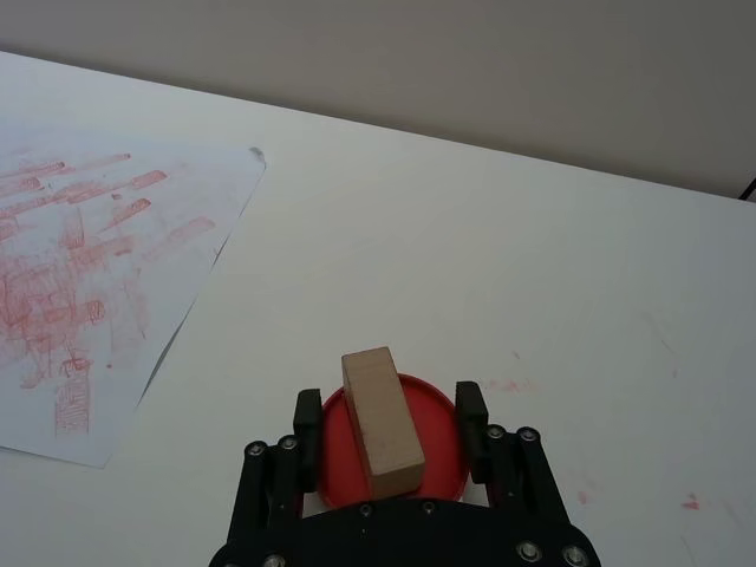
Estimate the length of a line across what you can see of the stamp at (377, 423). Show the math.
Actual span ≈ 1.9 cm
Edge pixels: (357, 429), (410, 414)
Span in pixels = √((410 - 357)² + (429 - 414)²) = 55 px
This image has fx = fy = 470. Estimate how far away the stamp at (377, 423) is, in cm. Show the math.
Distance = focal length × actual span / span in pixels = 470 × 1.9 / 55 = 16.2 cm
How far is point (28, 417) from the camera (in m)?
0.190
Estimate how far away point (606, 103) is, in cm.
28.8
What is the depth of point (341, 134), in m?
0.327
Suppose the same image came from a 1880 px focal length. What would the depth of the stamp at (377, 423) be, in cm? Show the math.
Distance = focal length × actual span / span in pixels = 1880 × 1.9 / 55 = 64.9 cm
